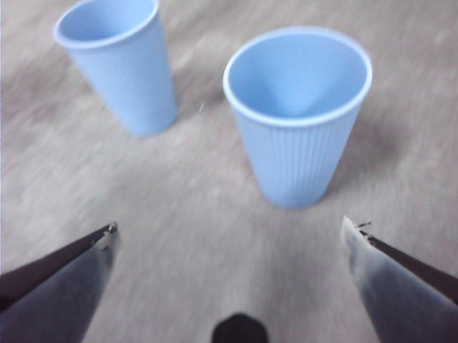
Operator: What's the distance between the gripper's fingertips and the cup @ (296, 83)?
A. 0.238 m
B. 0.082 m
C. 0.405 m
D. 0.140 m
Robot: D
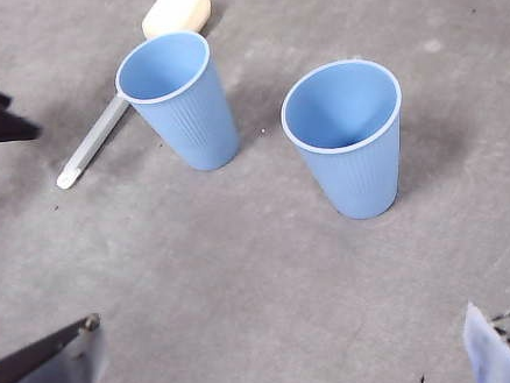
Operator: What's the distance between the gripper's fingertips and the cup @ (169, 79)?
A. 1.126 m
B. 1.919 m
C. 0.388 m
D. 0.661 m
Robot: C
